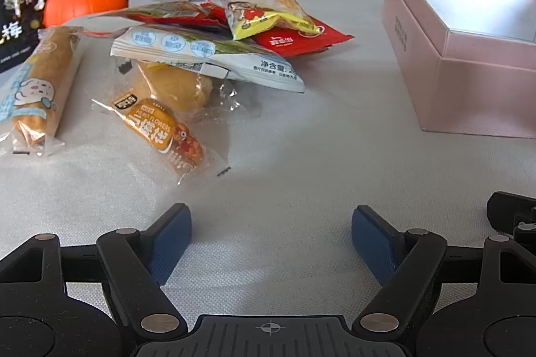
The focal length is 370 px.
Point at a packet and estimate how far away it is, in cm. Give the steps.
Position in the image: (197, 51)
Edges: (119, 35), (295, 73)
Size in pixels = √((295 - 119)² + (73 - 35)²) = 180 px
True size ≈ 9.0 cm
Distance from the camera = focal length × true size / size in pixels = 370 × 9.0 / 180 = 18.5 cm
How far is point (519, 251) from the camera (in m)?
0.077
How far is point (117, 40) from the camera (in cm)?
16.4
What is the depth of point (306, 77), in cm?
27.0
